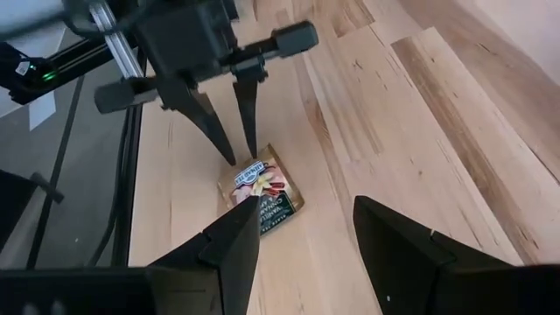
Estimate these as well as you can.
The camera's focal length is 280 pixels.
[request] If the gripper moves 400 mm in the direction it points, is it still short of the brown packet at (259, 178), or not?
[reply] no
[request] Quick one: lateral offset from the jaws to the brown packet at (259, 178)? I need it in millimetres.
[reply] 35 left
